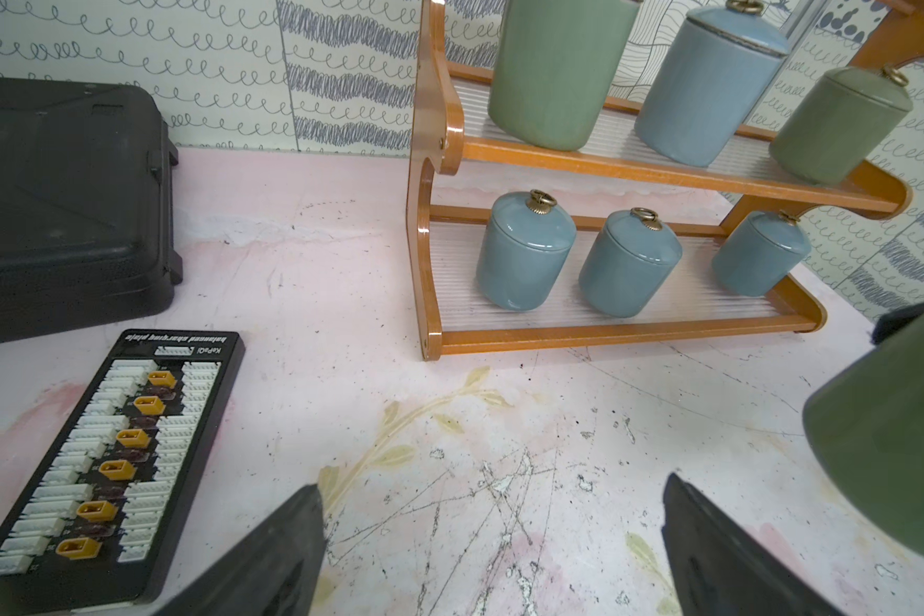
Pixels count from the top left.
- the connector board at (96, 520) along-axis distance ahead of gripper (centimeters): 4.7
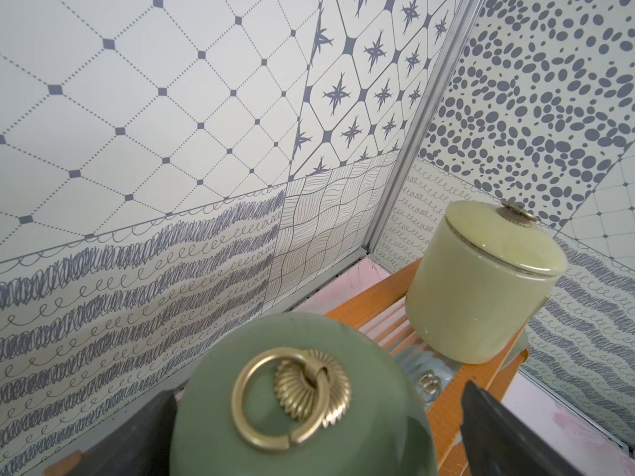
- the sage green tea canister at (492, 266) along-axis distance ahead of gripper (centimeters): 8.5
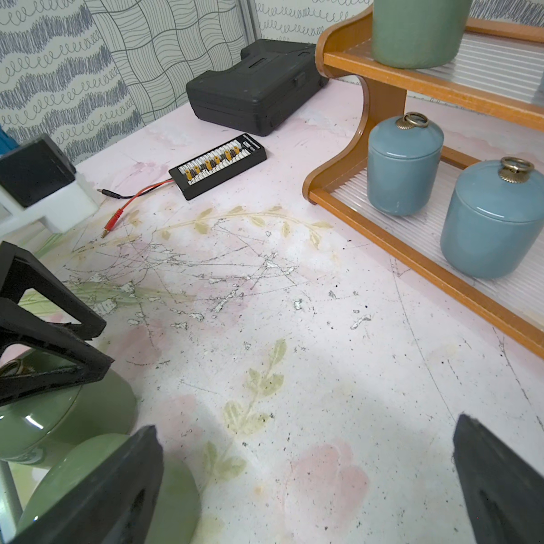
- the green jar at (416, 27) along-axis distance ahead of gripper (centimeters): 23.1
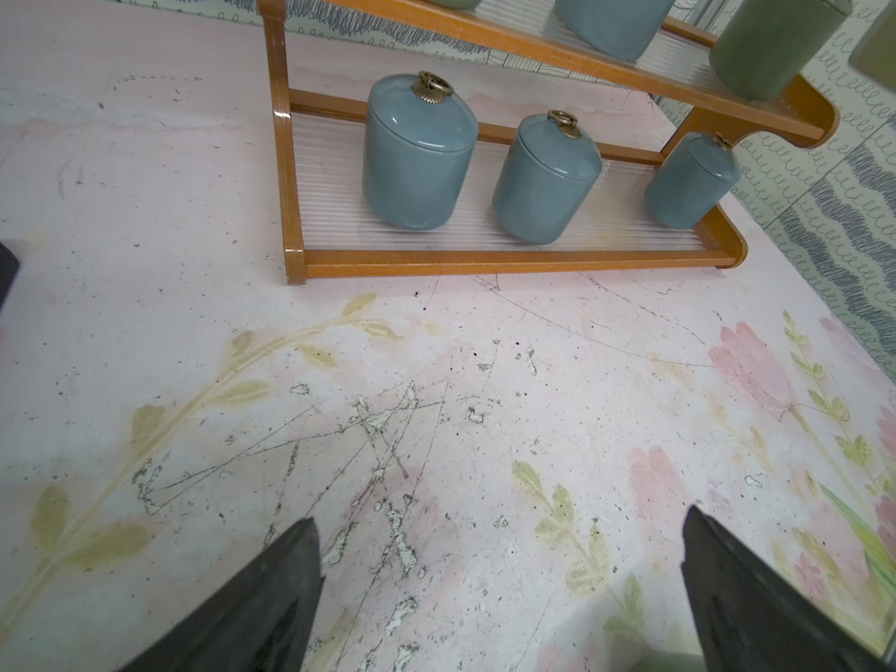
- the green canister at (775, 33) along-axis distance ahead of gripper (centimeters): 30.9
